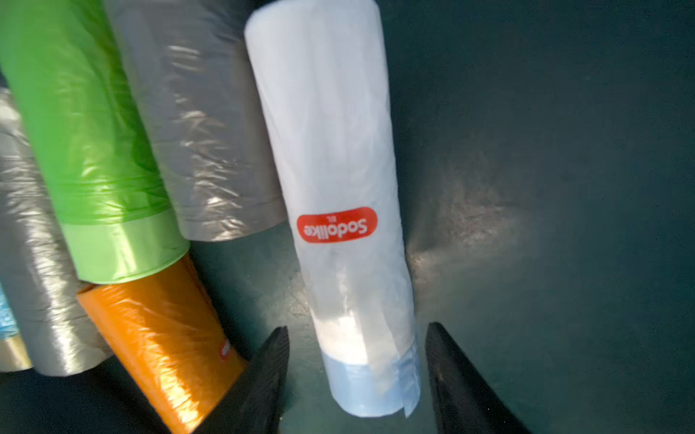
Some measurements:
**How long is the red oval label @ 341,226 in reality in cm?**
2.7 centimeters

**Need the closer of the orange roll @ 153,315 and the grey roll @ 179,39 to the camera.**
the grey roll

